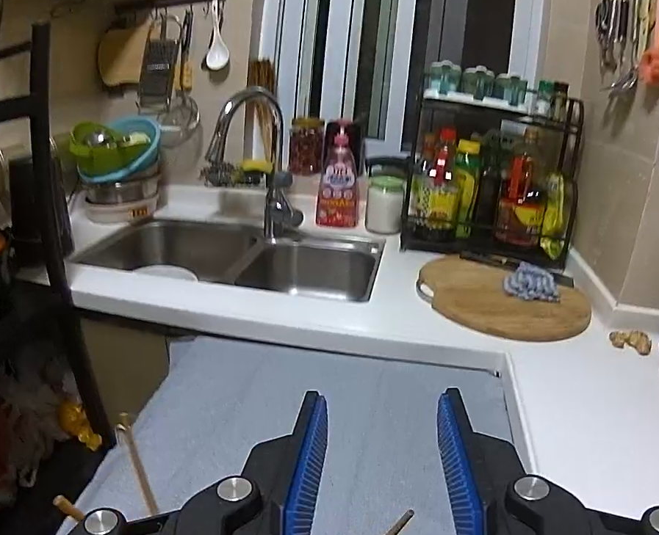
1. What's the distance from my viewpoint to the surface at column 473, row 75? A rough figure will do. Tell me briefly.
The camera is 92 cm from the surface at column 473, row 75.
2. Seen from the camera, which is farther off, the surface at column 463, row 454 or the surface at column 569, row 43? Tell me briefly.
The surface at column 569, row 43 is the farther one.
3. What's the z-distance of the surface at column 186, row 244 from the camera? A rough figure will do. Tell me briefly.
Approximately 122 cm.
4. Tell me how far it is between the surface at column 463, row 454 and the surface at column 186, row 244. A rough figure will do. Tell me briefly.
Estimated: 122 cm.
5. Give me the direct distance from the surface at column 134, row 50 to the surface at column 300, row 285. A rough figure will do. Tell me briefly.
Somewhere around 87 cm.
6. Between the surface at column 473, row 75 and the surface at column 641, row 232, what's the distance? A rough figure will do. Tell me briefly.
It's about 51 cm.
